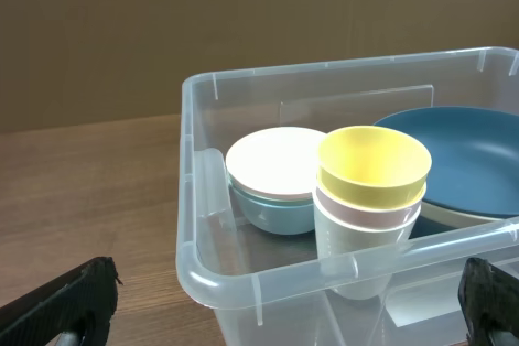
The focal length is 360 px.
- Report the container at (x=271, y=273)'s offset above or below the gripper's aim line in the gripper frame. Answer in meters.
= down by 0.038
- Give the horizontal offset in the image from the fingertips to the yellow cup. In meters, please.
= right by 0.060
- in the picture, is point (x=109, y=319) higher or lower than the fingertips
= lower
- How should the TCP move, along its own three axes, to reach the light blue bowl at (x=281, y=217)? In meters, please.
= left by 0.008, down by 0.122, forward by 0.187
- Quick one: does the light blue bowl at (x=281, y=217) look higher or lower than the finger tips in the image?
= higher
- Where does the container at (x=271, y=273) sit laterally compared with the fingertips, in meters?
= left by 0.007
